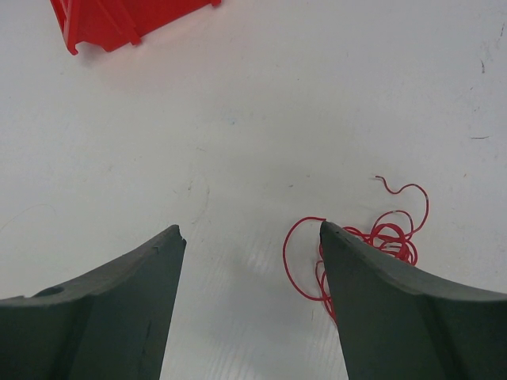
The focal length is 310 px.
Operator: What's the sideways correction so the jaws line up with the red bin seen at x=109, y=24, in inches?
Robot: The off-center distance of the red bin seen at x=109, y=24 from the gripper centerline is 5.1 in to the left.
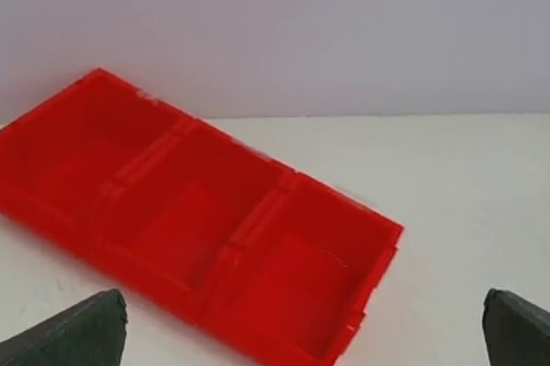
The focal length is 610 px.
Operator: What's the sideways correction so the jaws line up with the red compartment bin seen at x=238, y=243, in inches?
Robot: The off-center distance of the red compartment bin seen at x=238, y=243 from the gripper centerline is 2.4 in to the left.
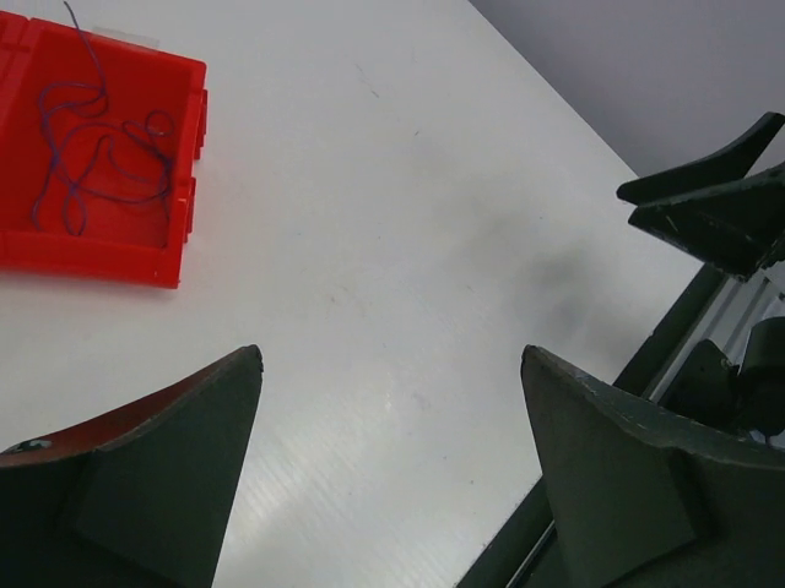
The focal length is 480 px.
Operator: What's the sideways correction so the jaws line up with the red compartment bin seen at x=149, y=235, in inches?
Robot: The off-center distance of the red compartment bin seen at x=149, y=235 from the gripper centerline is 7.4 in to the left.
